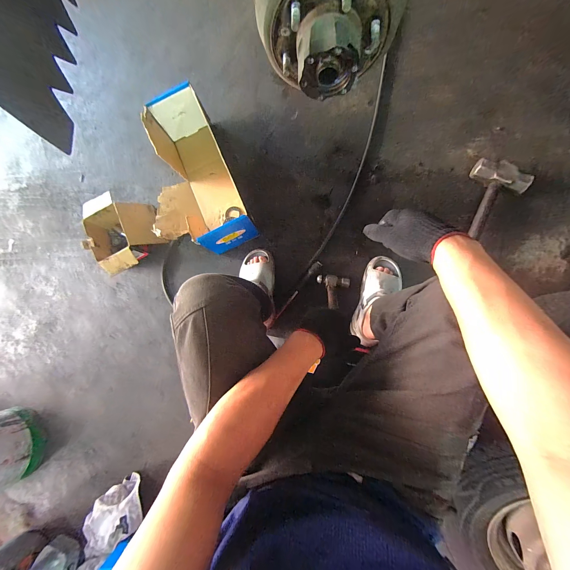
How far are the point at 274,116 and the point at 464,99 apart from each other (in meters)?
0.740

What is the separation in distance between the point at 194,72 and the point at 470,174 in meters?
1.183

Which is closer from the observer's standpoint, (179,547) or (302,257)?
(179,547)

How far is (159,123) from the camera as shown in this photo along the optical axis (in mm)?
918

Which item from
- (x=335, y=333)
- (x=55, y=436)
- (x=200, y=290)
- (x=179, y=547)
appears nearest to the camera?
(x=179, y=547)

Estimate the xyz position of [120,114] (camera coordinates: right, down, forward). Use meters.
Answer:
(-0.716, -0.739, 1.085)

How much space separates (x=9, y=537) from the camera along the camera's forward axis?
1036mm

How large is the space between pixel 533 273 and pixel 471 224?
25.2cm

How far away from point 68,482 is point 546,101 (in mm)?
2362

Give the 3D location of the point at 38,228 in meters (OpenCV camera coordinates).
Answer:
(-1.080, -0.248, 1.094)

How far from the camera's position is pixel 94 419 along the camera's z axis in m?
1.036

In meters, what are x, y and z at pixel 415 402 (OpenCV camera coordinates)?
(0.195, 0.176, 0.374)

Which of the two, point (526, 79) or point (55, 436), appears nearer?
point (526, 79)

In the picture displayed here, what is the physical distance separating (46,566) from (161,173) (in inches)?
57.97

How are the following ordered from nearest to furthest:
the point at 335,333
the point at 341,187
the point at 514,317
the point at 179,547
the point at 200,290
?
the point at 179,547
the point at 514,317
the point at 200,290
the point at 335,333
the point at 341,187

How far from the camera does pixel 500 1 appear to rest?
115.7 cm

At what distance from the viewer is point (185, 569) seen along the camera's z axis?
225 millimetres

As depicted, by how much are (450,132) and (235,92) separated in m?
0.861

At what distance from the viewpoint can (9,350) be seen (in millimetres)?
1097

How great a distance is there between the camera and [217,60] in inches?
42.02

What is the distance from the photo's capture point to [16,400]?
3.606 feet

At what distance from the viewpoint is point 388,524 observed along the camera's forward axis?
347 millimetres
